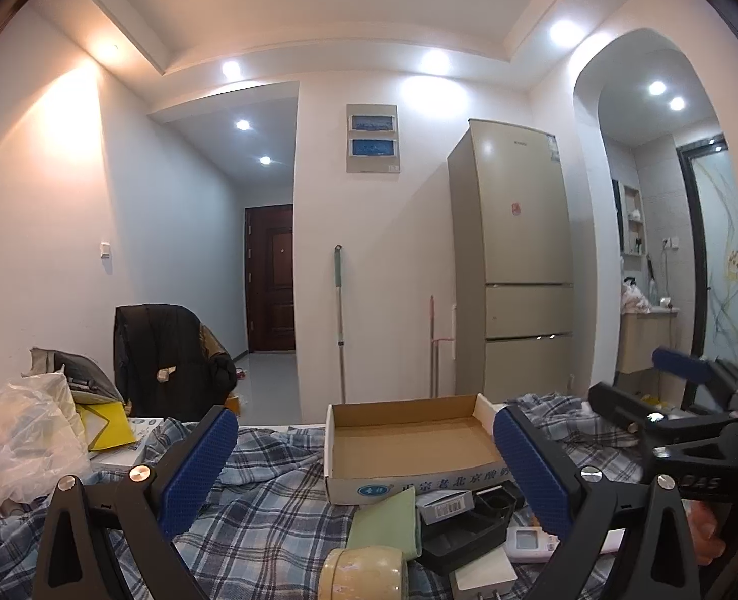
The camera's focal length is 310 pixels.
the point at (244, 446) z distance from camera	0.35 meters
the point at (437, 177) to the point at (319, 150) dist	0.75 meters
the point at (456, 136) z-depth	1.79 meters
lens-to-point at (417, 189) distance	1.79 meters
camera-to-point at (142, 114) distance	1.60 meters
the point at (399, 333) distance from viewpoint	1.80 meters
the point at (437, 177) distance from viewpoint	1.79 meters
